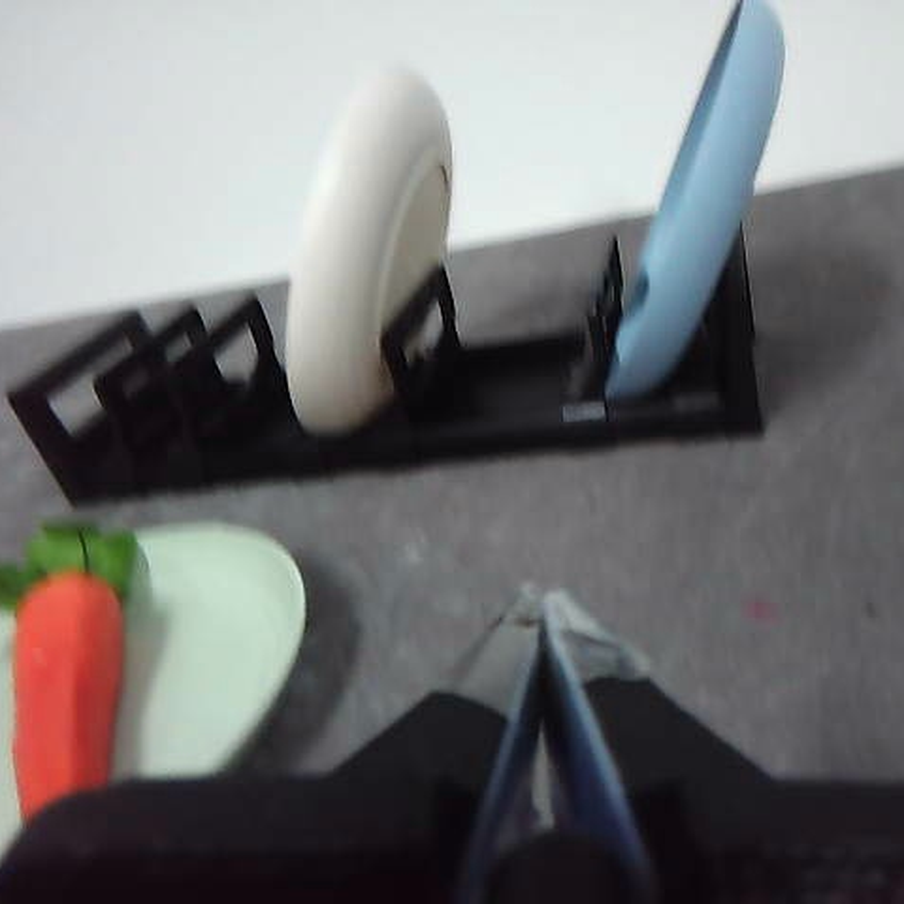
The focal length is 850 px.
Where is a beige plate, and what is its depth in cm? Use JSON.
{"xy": [364, 247], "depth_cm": 37.5}
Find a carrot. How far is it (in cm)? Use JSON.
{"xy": [64, 684], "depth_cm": 30.9}
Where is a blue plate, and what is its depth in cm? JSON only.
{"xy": [699, 189], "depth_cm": 34.5}
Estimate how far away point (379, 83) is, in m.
0.374
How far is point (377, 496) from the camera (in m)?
0.437
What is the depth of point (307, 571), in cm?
39.5
